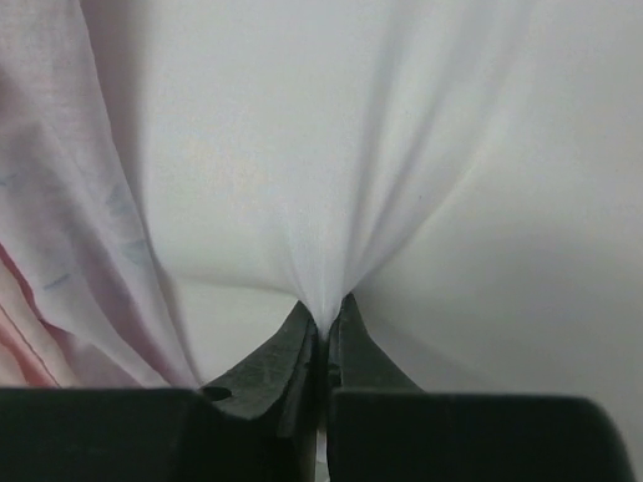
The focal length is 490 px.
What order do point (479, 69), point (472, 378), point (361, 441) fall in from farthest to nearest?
point (472, 378) > point (479, 69) > point (361, 441)

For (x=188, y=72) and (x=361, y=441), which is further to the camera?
(x=188, y=72)

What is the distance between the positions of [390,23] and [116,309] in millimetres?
121

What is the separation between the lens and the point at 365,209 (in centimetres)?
13.5

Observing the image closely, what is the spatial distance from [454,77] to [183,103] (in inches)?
2.95

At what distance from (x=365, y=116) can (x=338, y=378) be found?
2.85 inches

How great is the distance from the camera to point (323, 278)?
0.139 meters

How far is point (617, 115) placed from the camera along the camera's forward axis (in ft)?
0.410

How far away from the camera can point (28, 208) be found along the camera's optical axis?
0.518 ft

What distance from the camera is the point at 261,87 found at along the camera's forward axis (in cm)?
13.6

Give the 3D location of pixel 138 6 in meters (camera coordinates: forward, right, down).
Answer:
(0.133, -0.049, -0.063)

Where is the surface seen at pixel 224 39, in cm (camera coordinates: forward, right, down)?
(13.5, -2.6, -5.5)

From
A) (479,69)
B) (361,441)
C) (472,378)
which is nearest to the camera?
(361,441)

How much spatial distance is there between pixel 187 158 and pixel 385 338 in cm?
8.0

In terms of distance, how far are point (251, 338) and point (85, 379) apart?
60 millimetres

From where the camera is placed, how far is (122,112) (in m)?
0.146

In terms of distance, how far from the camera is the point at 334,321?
4.54 inches

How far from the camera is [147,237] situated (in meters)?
0.155

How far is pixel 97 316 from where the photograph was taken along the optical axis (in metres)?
0.161

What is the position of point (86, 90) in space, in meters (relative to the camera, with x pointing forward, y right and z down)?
(0.144, -0.068, -0.044)

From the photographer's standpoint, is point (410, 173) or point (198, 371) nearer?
point (410, 173)

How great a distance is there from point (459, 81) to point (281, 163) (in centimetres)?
5.3

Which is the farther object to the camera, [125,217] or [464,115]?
[125,217]
